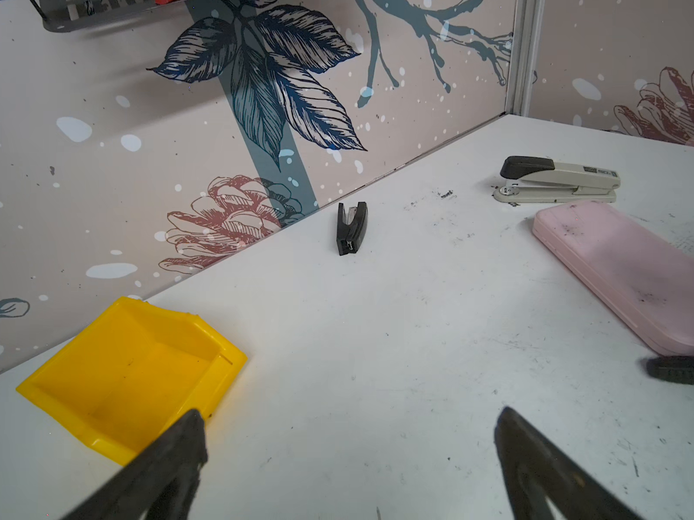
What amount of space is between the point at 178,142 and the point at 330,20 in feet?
1.018

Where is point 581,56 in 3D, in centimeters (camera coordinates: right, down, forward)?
(47.9, -38.9, 58.6)

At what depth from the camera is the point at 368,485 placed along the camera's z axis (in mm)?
241

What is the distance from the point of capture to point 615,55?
1.779ft

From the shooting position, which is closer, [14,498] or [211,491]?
[211,491]

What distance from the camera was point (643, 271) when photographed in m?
0.290

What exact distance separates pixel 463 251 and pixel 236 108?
1.343 feet

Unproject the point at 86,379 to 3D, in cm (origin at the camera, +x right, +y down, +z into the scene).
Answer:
(-29.6, 12.7, 33.5)

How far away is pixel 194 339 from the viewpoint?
333mm

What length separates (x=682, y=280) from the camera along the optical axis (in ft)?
0.902

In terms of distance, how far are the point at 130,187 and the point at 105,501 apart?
499 millimetres

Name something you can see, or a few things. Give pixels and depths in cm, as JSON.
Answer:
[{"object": "pink case", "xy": [648, 278], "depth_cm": 28.3}]

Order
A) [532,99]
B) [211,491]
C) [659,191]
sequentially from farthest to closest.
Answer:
1. [532,99]
2. [659,191]
3. [211,491]

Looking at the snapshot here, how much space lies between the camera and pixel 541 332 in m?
0.300

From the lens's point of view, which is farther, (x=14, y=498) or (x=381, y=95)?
(x=381, y=95)

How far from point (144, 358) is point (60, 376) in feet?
0.271

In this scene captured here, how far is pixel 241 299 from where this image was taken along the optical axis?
1.424 ft

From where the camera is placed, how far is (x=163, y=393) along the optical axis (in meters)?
0.343
